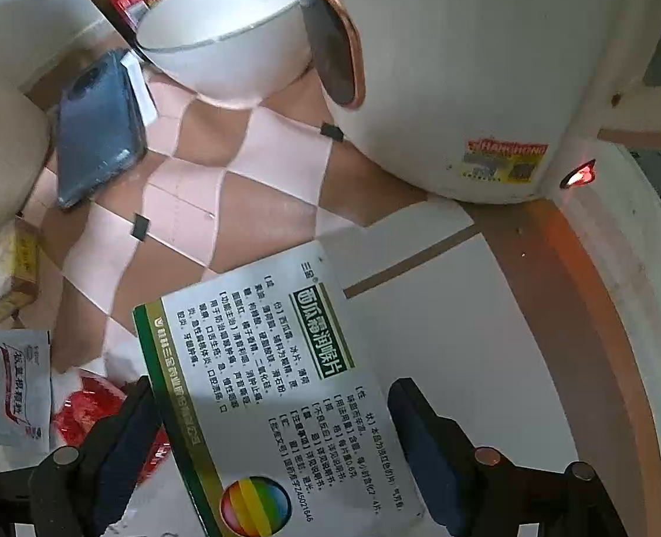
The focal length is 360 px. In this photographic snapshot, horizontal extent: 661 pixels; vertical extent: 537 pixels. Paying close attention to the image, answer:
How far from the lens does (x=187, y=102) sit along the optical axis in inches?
7.96

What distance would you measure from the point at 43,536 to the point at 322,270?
4.08 inches

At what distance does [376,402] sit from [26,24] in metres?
0.41

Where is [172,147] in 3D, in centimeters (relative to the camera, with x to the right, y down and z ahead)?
(-9.0, -7.2, 19.0)

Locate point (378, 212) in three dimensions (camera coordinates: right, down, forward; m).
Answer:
(0.022, -0.025, 0.160)

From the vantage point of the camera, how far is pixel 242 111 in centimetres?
19.2

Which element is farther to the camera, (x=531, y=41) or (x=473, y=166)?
(x=473, y=166)

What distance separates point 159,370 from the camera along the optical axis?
0.323 feet

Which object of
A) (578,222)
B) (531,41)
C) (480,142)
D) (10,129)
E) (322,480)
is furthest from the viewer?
(10,129)

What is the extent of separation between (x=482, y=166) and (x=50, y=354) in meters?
0.23

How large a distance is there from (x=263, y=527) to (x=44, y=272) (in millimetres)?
202

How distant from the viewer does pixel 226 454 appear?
0.296 ft

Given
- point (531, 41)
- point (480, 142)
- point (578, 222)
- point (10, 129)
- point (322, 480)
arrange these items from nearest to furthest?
point (531, 41) → point (322, 480) → point (480, 142) → point (578, 222) → point (10, 129)

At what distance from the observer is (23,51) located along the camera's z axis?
0.21 m

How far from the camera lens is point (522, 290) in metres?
0.14

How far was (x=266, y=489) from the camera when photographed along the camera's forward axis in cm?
8.7

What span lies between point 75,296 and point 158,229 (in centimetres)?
6.5

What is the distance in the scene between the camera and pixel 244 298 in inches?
4.28

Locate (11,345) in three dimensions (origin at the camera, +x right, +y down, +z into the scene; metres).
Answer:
(-0.173, 0.041, 0.139)

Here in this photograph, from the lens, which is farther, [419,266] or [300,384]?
[419,266]

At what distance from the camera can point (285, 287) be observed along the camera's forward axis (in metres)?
0.11

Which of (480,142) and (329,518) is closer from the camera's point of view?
(329,518)

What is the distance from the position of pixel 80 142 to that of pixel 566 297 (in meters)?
0.31
